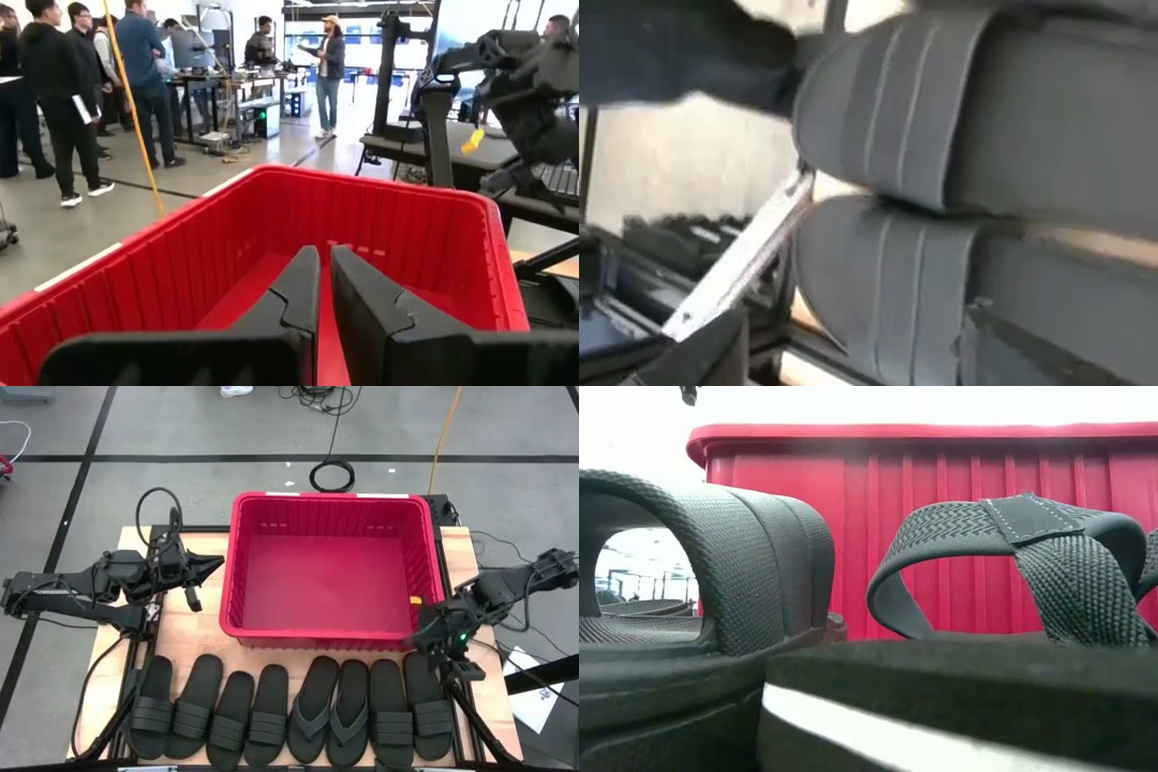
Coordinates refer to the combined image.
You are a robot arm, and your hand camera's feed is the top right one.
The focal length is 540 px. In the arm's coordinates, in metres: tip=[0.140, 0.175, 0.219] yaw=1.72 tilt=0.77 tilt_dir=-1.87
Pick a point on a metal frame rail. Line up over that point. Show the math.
Metal frame rail: pixel (730, 276)
Spot straight below the gripper: (1105, 259)
Offset right in the image: about -0.209 m
Offset up in the image: about -0.019 m
Image right, in the arm's axes = (cos(yaw), sin(yaw)) = (cos(1.72), sin(1.72)) = (-0.149, 0.989)
Image up, in the arm's axes = (-sin(yaw), cos(yaw)) = (-0.989, -0.149)
Move = offset right * image right + offset up * image up = -0.209 * (-0.149, 0.989) + (-0.019) * (-0.989, -0.149) = (0.050, -0.204) m
Goal = tip + move = (0.140, 0.175) + (0.050, -0.204) = (0.190, -0.029) m
Distance to move = sqrt(0.050^2 + (-0.204)^2) = 0.210 m
Lined up already (within 0.02 m)? 0.210 >= 0.02, so no
